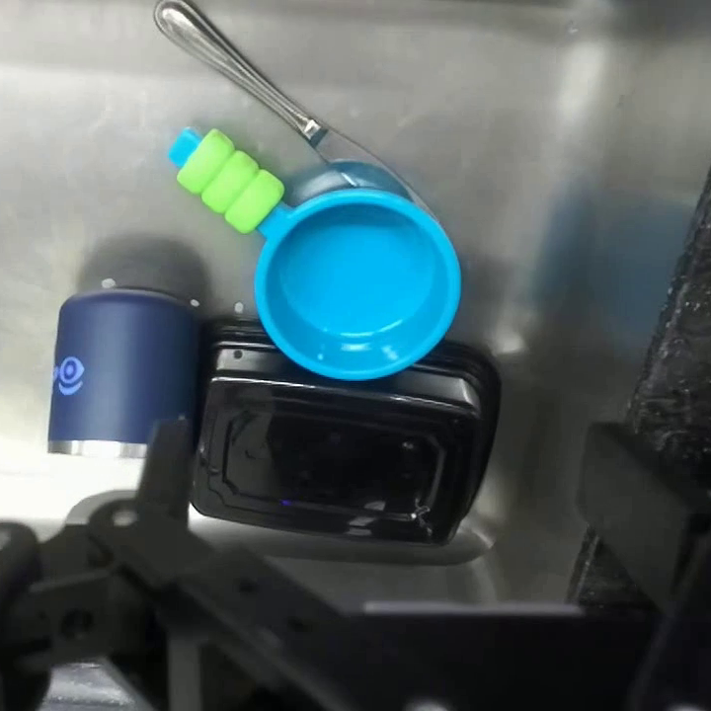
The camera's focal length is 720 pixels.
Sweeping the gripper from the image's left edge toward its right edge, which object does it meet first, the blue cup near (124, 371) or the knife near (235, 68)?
the blue cup

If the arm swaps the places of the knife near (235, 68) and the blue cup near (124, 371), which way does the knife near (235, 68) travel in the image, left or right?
left

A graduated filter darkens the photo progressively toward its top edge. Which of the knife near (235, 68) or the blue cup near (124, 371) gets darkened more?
the knife

